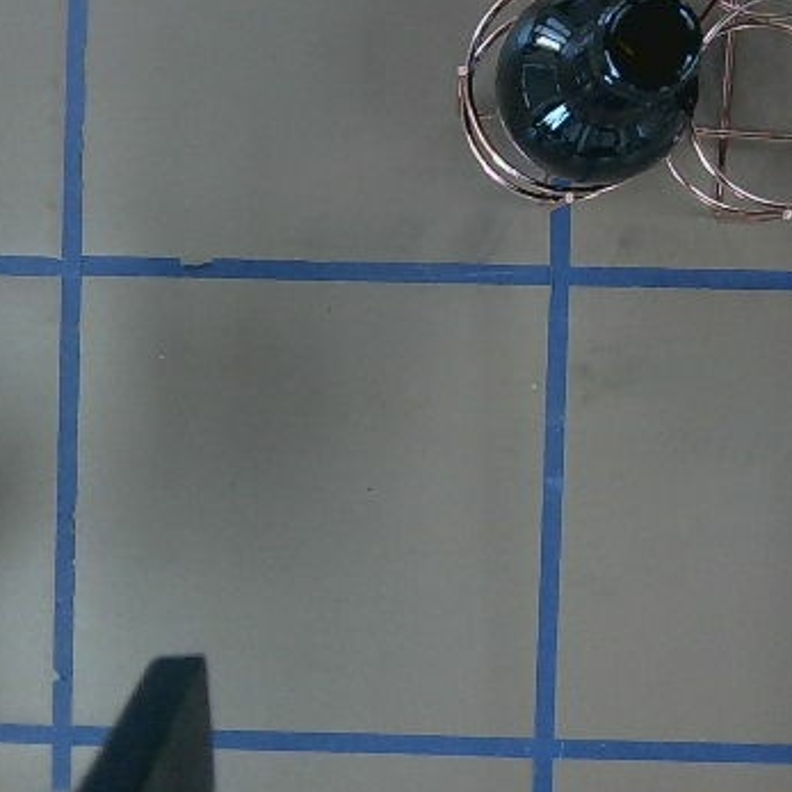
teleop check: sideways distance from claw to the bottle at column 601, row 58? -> 28 mm right
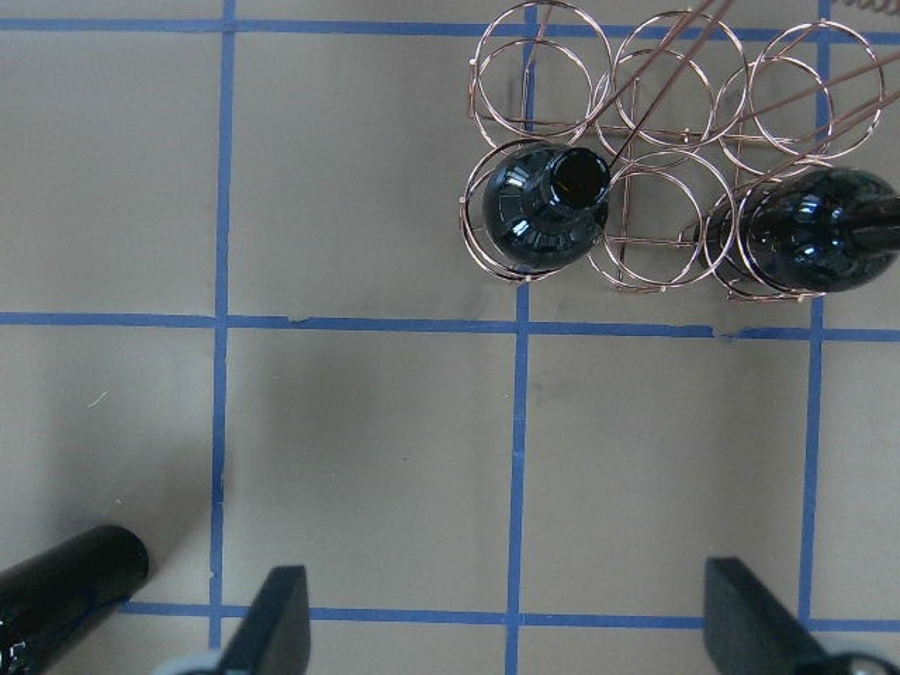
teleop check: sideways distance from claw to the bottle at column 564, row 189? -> 34 mm right
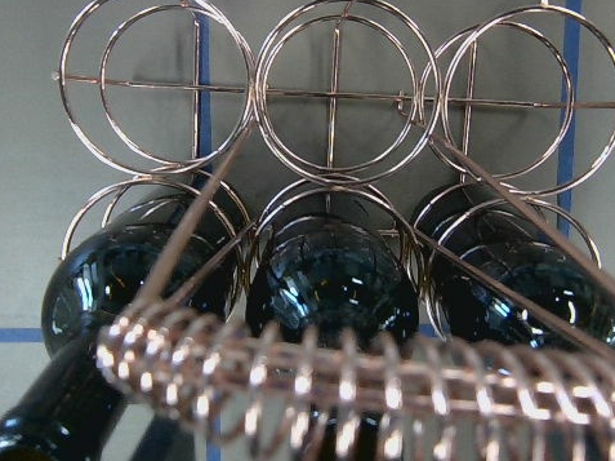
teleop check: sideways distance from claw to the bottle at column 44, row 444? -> 78 mm left
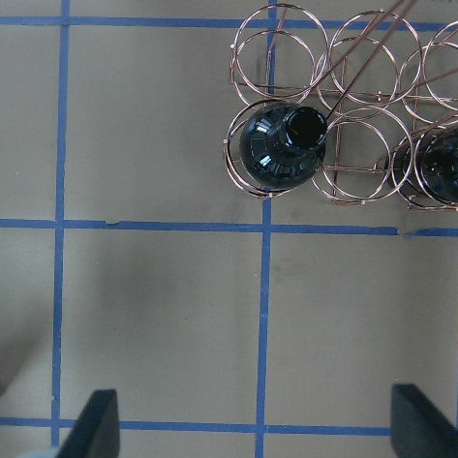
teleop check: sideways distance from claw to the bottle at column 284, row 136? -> 28 mm right
